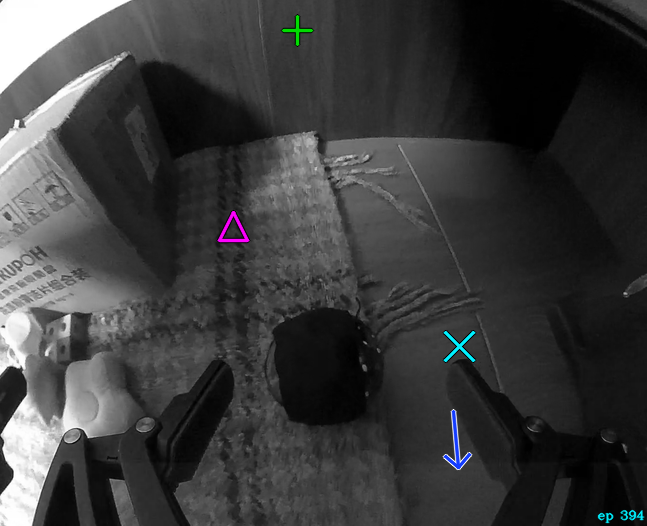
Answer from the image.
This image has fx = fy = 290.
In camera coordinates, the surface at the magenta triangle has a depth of 22.7 cm.
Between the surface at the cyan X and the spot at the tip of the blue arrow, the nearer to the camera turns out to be the spot at the tip of the blue arrow.
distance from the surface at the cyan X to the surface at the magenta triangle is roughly 19.4 cm
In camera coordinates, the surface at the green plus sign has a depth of 20.1 cm.
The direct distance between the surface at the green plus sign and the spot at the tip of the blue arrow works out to 36.2 cm.
